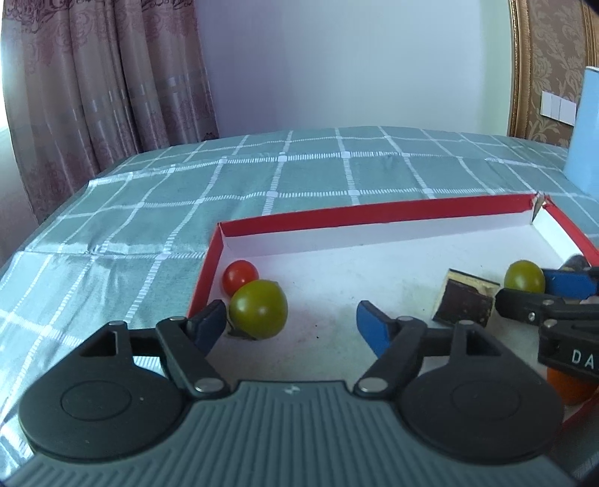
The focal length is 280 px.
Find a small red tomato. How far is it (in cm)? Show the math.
Location: (240, 275)
Edges: (221, 286), (253, 265)
Apparent size = √((253 - 221)² + (286 - 265)²) = 38 px
Real size ≈ 2.7 cm
Depth = focal length · real size / apparent size = 280 · 2.7 / 38 = 19.9 cm
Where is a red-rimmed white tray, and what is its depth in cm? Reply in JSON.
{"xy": [374, 221], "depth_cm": 22.0}
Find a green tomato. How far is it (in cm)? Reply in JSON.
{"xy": [258, 309], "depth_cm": 15.3}
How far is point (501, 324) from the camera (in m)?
0.146
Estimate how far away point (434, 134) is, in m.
0.491
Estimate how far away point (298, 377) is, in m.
0.143
